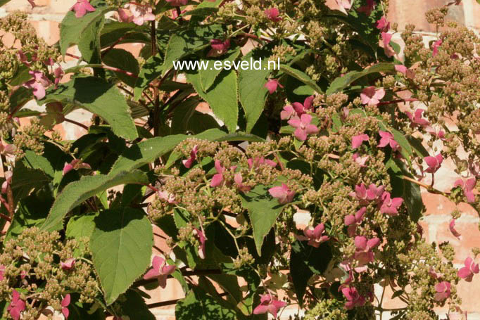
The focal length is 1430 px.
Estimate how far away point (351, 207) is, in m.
1.81
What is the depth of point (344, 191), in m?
1.81
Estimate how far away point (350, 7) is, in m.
2.00
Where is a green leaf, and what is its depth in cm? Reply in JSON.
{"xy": [84, 194], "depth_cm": 178.1}
